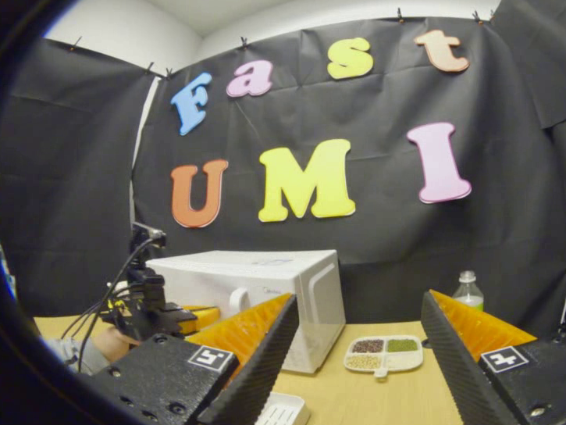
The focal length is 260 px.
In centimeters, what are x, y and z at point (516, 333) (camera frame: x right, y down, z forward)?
(9.6, 6.7, 6.2)

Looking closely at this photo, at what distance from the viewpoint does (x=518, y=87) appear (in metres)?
0.476

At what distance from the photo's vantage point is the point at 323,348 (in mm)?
439

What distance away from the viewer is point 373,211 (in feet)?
2.378

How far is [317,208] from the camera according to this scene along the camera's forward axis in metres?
0.819

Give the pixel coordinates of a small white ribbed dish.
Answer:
[277, 423]

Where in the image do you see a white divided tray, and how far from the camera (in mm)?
(383, 354), 412 mm

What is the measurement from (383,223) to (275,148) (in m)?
0.501

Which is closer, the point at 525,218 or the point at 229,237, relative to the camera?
the point at 525,218

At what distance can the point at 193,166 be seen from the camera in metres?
1.044

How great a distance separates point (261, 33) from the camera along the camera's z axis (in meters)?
1.318

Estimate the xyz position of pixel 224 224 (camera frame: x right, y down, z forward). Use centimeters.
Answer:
(-23.3, 5.5, 96.9)

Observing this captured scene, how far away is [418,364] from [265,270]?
1.140 ft

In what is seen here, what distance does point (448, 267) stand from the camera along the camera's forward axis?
0.590 metres

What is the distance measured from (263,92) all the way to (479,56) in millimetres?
915

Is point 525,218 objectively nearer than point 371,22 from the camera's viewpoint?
Yes

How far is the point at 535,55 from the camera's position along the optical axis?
333 mm

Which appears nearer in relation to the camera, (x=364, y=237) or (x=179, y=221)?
(x=364, y=237)

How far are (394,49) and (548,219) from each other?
929mm
